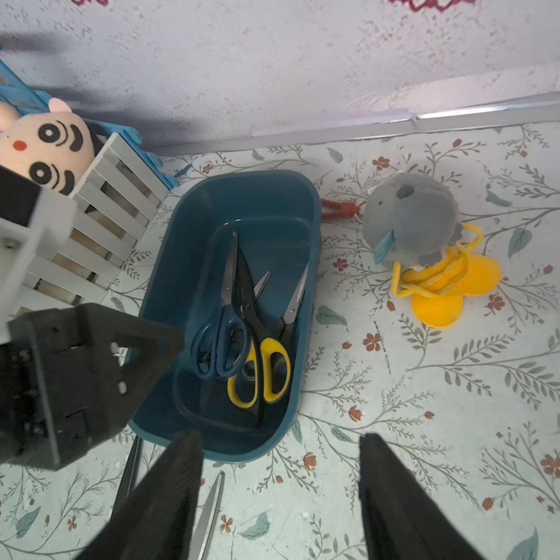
Operator: To head to the grey plush toy, should the dark blue scissors move down or up in the image?
(A) up
(B) down
Robot: (A) up
Operator: I'm trying to figure out the layout here. Is the grey plush toy on the left or the right of the dark blue scissors in the photo?
(A) left
(B) right
Robot: (B) right
